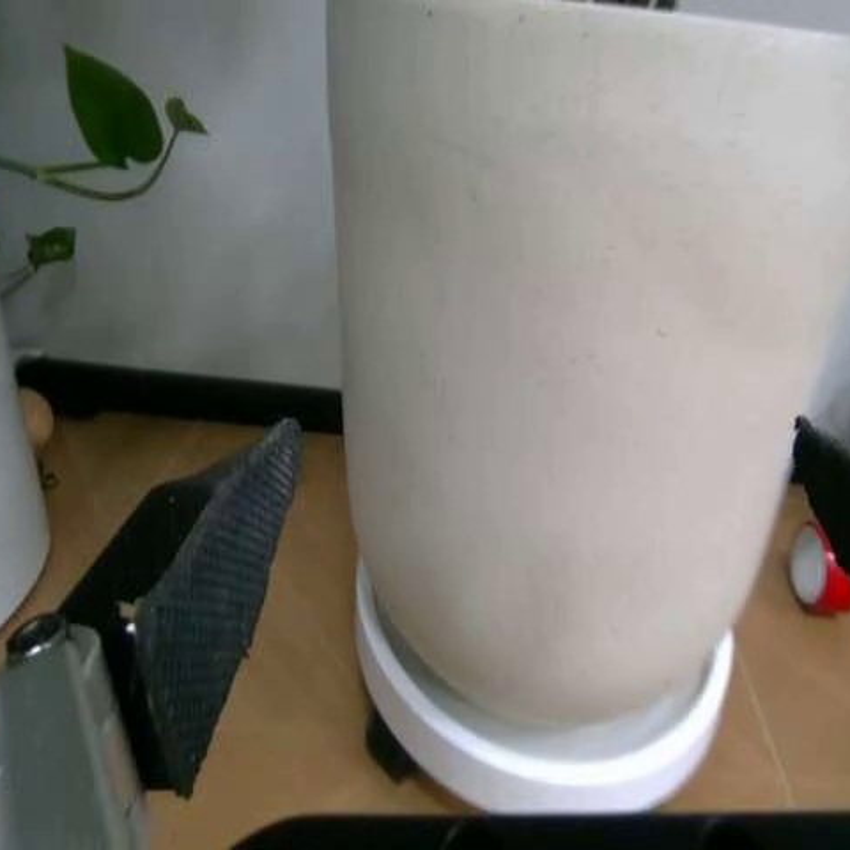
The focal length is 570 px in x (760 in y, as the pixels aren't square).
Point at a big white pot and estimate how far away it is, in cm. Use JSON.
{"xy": [606, 356], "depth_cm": 30.6}
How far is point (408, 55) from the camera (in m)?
0.299
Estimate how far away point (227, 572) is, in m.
0.088
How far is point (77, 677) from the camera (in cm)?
6.3
